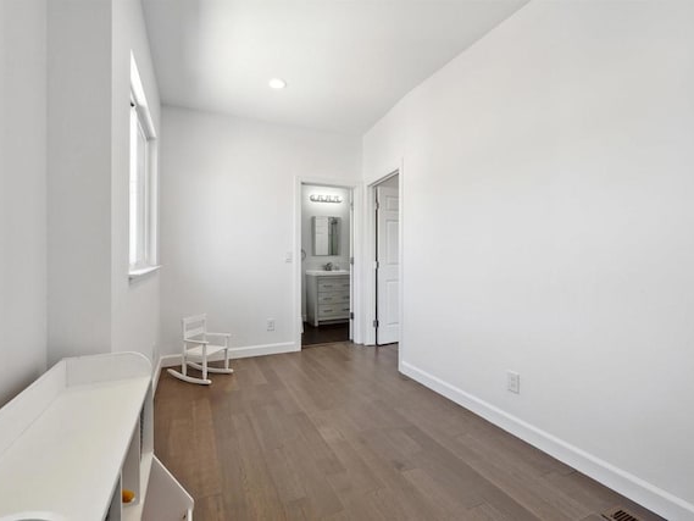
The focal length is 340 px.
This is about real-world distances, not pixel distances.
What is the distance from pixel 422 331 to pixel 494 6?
232 centimetres

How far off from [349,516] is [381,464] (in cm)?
40

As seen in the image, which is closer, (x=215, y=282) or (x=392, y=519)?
(x=392, y=519)

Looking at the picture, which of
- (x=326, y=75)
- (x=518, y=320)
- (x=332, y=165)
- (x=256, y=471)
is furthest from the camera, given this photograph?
(x=332, y=165)

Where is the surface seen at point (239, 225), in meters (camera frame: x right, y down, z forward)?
(-1.14, -0.37, 3.54)

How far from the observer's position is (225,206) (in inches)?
137

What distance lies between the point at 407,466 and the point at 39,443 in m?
1.55

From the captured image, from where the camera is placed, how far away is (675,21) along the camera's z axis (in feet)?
4.72

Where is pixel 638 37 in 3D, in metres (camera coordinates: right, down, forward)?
(1.28, -0.98, 1.54)

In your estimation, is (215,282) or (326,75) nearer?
(326,75)

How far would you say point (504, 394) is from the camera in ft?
7.15

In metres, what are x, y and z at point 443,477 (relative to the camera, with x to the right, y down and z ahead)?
(0.47, 1.06, 1.67)

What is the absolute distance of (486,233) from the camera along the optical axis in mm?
2331

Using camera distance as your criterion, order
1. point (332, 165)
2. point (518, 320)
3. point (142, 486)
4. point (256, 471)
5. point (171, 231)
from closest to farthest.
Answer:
point (142, 486) < point (256, 471) < point (518, 320) < point (171, 231) < point (332, 165)

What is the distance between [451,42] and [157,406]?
330cm

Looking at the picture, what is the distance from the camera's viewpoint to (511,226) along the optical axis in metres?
2.14

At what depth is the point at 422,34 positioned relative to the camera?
7.53 ft

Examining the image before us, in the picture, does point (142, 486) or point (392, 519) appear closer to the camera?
point (142, 486)

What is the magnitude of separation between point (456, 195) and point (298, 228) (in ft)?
6.00

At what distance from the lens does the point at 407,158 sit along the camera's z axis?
10.5 ft

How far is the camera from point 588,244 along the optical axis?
173cm

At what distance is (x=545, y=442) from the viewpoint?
1.91 metres

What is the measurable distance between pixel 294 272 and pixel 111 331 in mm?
2497
